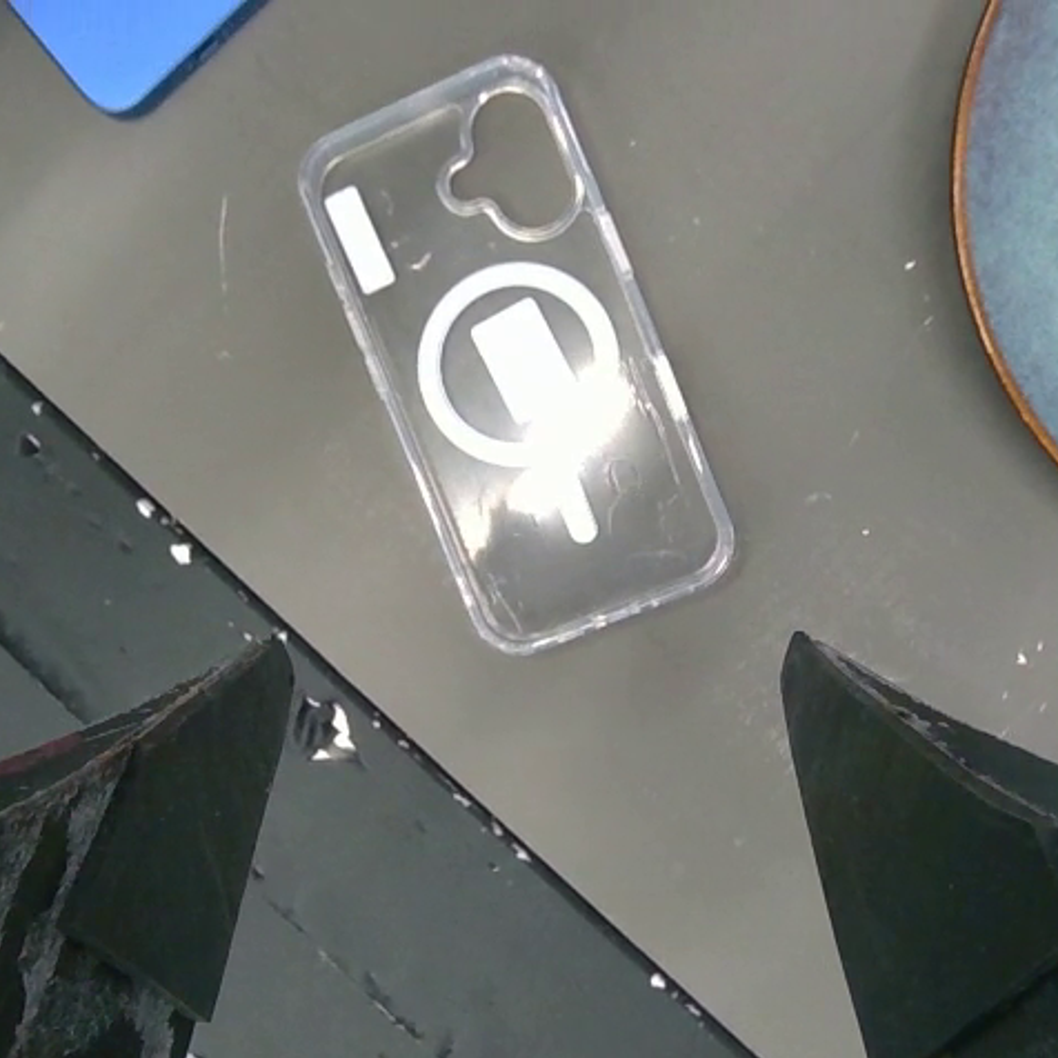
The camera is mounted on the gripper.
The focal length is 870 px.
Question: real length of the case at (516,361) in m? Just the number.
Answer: 0.156

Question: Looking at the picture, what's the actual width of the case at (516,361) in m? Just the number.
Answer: 0.076

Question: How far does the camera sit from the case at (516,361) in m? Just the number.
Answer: 0.242

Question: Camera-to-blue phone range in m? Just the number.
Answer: 0.242

